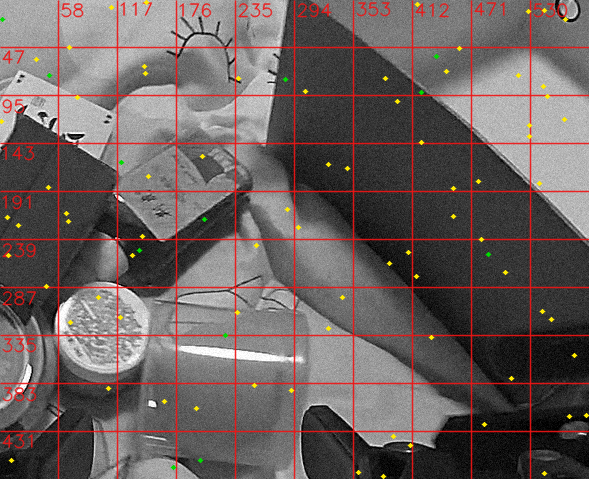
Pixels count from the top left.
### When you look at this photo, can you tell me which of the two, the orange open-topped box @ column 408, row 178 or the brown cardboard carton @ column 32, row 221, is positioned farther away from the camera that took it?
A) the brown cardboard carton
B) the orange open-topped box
B

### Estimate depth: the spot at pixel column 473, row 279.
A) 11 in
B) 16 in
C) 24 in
A

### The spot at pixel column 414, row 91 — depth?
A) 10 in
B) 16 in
A

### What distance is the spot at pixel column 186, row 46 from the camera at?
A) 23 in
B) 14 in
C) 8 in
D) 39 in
B

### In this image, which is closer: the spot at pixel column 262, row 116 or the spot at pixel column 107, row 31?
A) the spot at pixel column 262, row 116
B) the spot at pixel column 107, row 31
B

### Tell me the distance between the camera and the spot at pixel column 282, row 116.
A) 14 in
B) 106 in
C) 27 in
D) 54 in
A

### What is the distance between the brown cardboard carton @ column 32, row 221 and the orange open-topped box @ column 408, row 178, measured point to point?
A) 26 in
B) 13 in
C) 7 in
C

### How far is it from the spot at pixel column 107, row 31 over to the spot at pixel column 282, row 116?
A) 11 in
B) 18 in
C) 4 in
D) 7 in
C

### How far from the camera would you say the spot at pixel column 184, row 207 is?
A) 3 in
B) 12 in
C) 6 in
B

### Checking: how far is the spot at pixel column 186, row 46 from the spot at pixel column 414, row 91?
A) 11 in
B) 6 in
B

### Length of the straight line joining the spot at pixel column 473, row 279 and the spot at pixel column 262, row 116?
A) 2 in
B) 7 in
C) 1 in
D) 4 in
B

